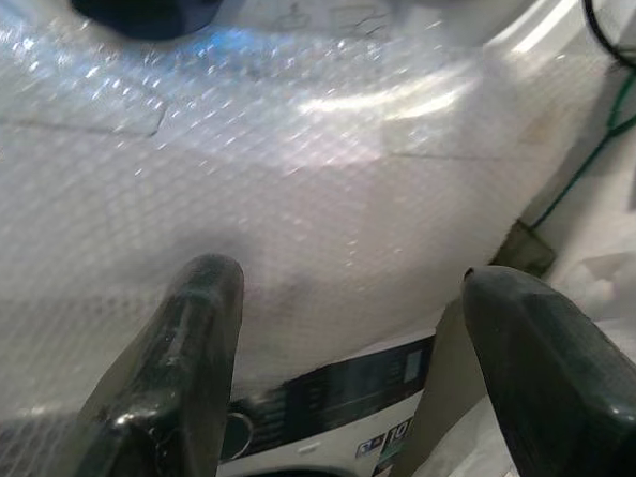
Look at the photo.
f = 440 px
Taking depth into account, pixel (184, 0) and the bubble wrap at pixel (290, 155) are 9.7 cm apart.
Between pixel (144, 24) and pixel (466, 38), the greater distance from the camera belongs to pixel (466, 38).
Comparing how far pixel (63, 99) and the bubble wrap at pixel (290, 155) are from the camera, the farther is the bubble wrap at pixel (290, 155).
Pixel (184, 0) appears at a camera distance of 18.2 cm.
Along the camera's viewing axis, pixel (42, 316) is 23.9 cm out.
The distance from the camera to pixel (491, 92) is 31.1 cm.
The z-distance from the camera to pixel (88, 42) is 19.5 cm.
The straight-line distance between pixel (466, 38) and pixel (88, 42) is 24.0 cm.
